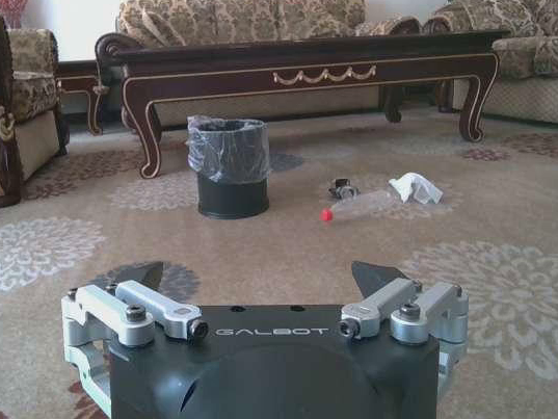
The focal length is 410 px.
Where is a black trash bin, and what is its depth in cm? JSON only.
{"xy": [231, 169], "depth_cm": 114.8}
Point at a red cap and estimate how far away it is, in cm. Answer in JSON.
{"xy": [326, 215], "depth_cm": 108.1}
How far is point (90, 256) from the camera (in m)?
1.011
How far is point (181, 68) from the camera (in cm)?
158.4
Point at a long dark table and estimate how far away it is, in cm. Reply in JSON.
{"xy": [319, 61], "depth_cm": 167.9}
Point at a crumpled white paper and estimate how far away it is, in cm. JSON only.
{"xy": [418, 187], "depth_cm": 123.4}
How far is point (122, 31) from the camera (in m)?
3.039
